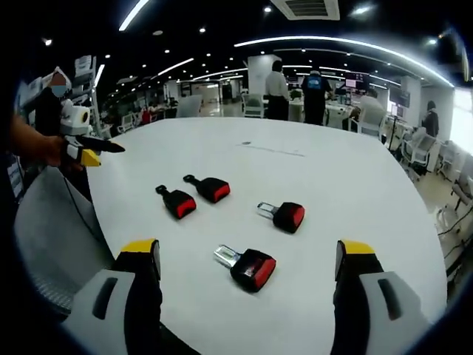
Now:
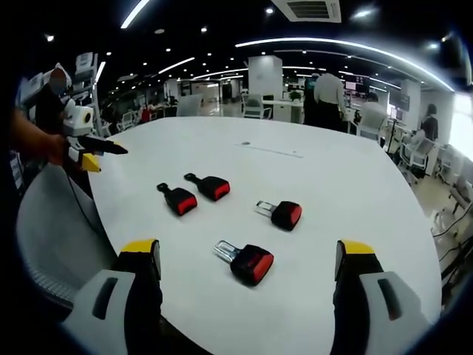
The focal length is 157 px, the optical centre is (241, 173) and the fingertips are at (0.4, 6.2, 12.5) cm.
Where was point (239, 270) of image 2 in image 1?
[240, 275]
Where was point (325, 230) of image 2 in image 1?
[328, 230]
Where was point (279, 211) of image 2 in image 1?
[281, 212]
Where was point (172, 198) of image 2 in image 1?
[171, 201]
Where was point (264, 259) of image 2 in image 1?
[266, 264]
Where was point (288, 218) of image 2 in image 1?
[291, 220]
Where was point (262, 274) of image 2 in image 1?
[264, 280]
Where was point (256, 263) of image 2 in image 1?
[258, 268]
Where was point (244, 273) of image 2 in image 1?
[245, 279]
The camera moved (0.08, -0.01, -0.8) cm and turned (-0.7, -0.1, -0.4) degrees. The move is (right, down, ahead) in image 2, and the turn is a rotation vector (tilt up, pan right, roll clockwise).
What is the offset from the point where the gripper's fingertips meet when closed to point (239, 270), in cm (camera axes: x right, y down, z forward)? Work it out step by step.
In image 1: (240, 275)
Lens distortion: too large to triangulate
Depth ~ 18.0 cm
Right of the camera ~ -0.2 cm
Down from the camera ~ 12.9 cm
Offset = (right, down, depth) - fingertips = (-0.2, 12.9, 18.0) - (0.4, 6.2, 12.5) = (-0.6, 6.7, 5.5) cm
Between the fingers? no
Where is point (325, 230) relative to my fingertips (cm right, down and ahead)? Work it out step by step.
In image 1: (328, 230)
Lens distortion: too large to triangulate
Depth ~ 25.1 cm
Right of the camera ~ 16.0 cm
Down from the camera ~ 10.7 cm
Offset = (right, down, depth) - fingertips = (16.0, 10.7, 25.1) - (0.4, 6.2, 12.5) = (15.6, 4.5, 12.6) cm
Between the fingers? no
